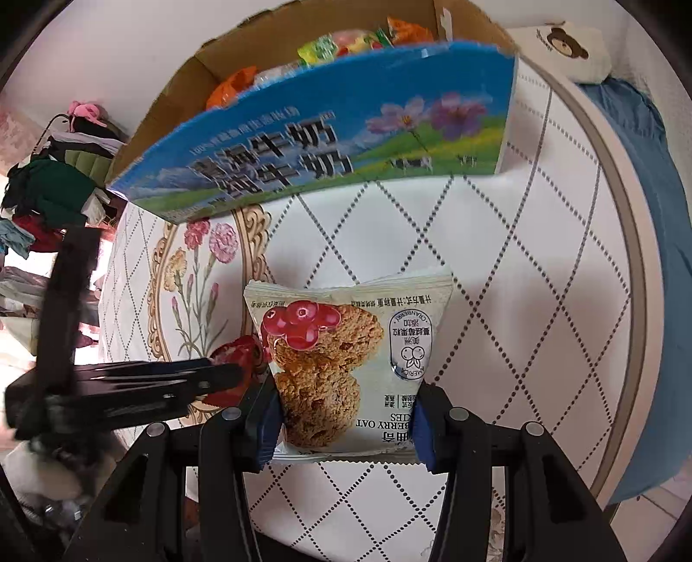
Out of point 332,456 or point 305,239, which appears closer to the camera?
point 332,456

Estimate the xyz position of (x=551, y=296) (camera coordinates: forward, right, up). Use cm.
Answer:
(13.6, 13.3, -0.2)

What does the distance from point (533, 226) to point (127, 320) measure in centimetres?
46.2

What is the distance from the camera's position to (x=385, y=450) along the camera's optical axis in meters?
0.093

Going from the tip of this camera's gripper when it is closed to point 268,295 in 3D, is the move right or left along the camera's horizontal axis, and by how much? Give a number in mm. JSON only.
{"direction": "left", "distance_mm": 31}

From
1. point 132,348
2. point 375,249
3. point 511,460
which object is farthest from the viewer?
point 132,348

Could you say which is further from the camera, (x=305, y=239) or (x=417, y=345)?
(x=305, y=239)

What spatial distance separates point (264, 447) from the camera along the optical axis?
2.83 inches

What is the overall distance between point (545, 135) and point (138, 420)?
34.4 cm

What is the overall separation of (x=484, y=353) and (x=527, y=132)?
0.601 ft

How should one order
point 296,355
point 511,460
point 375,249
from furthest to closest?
point 375,249
point 296,355
point 511,460

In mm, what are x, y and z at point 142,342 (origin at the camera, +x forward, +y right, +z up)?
(261, -255, -62)

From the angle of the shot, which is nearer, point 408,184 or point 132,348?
point 408,184

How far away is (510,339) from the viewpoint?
0.143 meters

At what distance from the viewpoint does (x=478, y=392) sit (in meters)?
0.145

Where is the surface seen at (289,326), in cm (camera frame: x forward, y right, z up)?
(9.8, -2.1, -1.2)

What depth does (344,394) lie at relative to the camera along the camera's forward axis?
0.092m

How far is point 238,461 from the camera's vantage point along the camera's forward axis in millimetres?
62

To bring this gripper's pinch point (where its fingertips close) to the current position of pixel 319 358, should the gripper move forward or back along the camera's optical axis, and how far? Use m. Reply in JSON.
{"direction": "back", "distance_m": 0.035}

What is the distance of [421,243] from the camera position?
0.171 metres

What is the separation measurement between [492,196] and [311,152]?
128 mm

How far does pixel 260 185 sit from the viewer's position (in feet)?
0.638

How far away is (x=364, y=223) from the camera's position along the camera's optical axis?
0.187m

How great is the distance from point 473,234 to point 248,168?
165mm

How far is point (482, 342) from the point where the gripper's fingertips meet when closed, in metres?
0.085

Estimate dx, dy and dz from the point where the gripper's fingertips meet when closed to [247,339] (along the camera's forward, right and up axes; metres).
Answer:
(0.077, -0.081, -0.001)

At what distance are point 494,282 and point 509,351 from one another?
0.147 ft
